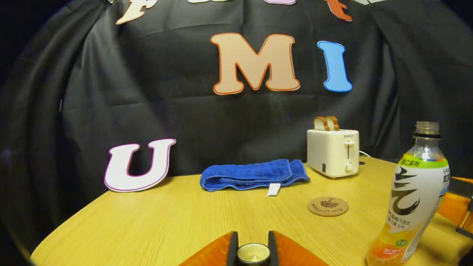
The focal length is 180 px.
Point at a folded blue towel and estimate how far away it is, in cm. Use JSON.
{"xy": [255, 174], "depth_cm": 58.0}
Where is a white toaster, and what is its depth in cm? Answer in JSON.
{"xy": [333, 151], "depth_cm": 53.4}
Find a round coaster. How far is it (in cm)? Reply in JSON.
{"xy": [327, 206], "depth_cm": 36.4}
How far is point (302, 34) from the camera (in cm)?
64.1
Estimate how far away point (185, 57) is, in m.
0.608
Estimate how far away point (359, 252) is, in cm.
19.6
